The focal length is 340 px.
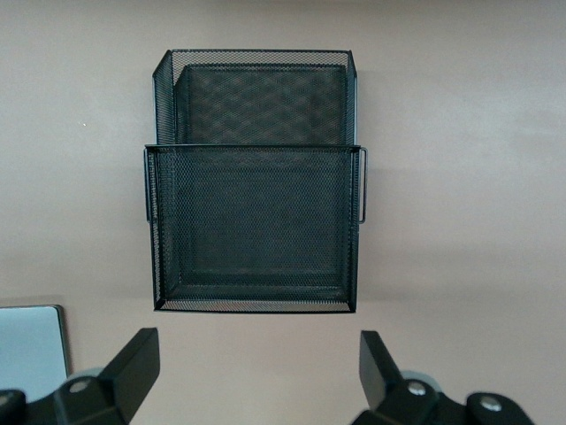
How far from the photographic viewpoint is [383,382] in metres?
0.114

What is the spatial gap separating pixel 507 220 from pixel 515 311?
157mm

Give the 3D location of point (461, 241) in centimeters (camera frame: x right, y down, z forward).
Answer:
(28.7, 4.5, 55.5)

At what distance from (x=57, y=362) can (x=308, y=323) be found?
436 mm

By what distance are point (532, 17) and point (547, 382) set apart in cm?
59.3

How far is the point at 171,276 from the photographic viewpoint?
455 mm

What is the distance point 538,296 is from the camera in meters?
0.565

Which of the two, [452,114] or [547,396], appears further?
[547,396]

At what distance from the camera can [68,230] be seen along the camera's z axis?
55.9 centimetres

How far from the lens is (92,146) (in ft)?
1.775

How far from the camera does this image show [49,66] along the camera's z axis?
1.725ft

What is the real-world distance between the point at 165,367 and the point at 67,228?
0.286 m

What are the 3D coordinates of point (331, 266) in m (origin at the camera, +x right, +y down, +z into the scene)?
(0.075, 0.086, 0.556)

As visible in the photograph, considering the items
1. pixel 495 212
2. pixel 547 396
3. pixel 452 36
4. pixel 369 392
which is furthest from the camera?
pixel 547 396

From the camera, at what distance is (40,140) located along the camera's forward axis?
0.540 metres

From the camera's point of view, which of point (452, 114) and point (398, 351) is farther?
point (398, 351)

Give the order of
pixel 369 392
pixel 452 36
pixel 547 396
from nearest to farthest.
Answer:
1. pixel 369 392
2. pixel 452 36
3. pixel 547 396

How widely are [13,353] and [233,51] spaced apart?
61.7cm

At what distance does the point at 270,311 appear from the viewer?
0.408 metres

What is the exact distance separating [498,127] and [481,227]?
15.8 centimetres

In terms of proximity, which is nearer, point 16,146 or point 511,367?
point 16,146

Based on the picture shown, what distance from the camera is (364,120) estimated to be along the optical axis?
1.747 feet

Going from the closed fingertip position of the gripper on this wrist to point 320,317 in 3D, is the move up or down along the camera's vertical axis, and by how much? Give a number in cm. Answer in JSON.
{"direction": "down", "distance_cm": 11.4}

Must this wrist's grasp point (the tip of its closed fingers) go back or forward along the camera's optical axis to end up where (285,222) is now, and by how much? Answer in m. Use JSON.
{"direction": "forward", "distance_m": 0.385}

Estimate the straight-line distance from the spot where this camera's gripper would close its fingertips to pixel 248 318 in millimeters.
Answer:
430

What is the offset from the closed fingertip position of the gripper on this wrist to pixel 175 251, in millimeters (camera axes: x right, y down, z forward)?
(-147, -5, 328)

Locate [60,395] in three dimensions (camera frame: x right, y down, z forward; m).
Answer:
(-0.068, 0.055, 0.102)
